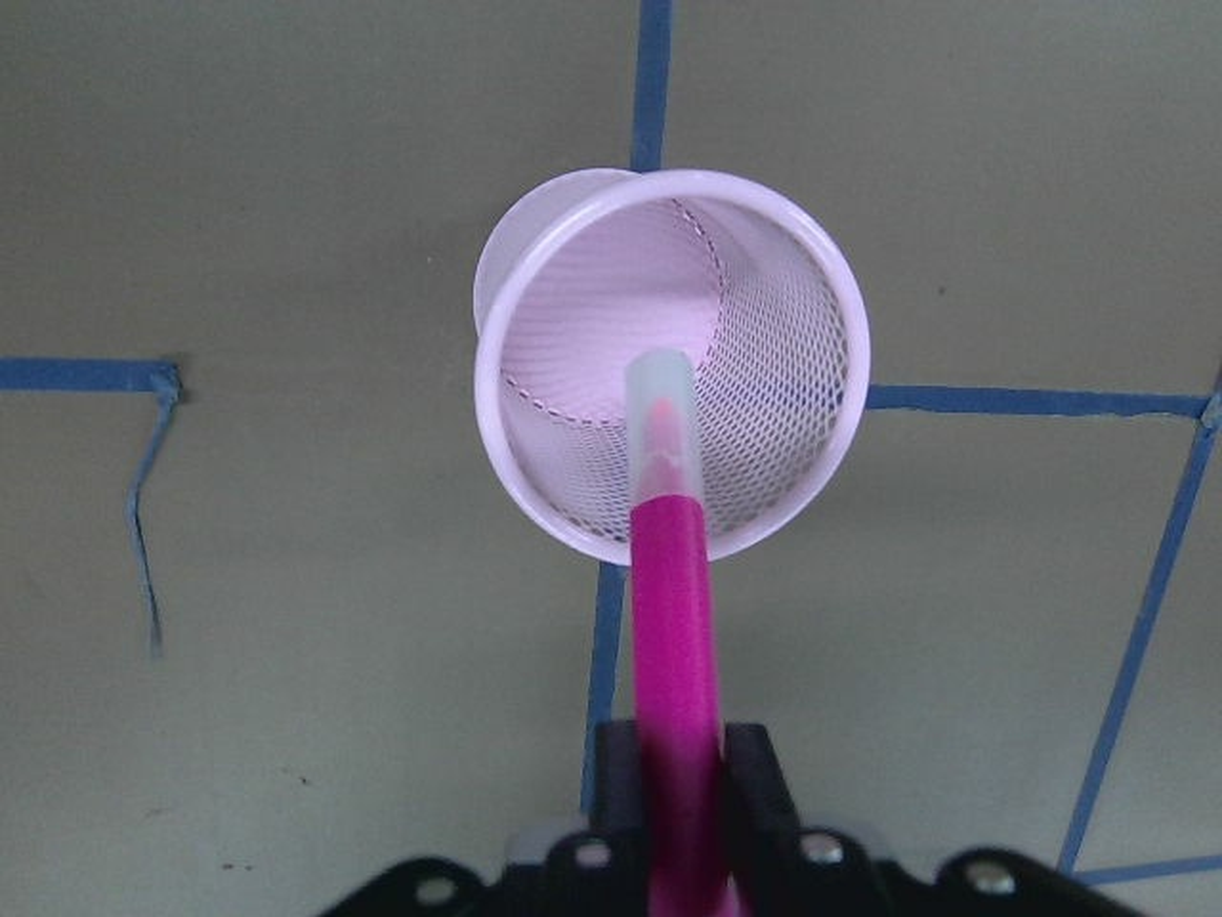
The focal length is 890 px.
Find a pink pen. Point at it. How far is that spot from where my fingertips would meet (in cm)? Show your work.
Where the fingertips would meet: at (680, 778), depth ≈ 16.0 cm
Pink pen: at (671, 612), depth ≈ 16.2 cm
Forward = object depth - fingertip depth = 16.2 - 16.0 = 0.2 cm
Right of the fingertips ≈ -0.2 cm
Down from the fingertips ≈ -3.0 cm
Distance = sqrt(forward^2 + right^2 + down^2) = sqrt(0.2^2 + (-0.2)^2 + (-3.0)^2) = 3.0 cm
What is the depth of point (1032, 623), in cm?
37.1
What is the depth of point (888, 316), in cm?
30.8
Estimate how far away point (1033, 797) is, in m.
0.409
